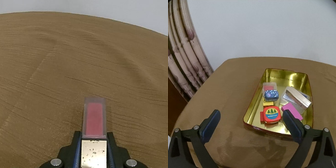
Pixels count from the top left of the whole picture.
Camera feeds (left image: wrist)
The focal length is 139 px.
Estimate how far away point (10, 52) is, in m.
0.209
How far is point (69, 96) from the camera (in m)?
0.156
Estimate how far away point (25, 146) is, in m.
0.112
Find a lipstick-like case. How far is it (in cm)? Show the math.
Pixel: (94, 118)
Edges: (81, 141), (107, 141)
Span in pixels = 107 - 81 = 26 px
Real span: about 2.0 cm
Distance from the camera = focal length * real span / span in pixels = 139 * 2.0 / 26 = 10.7 cm
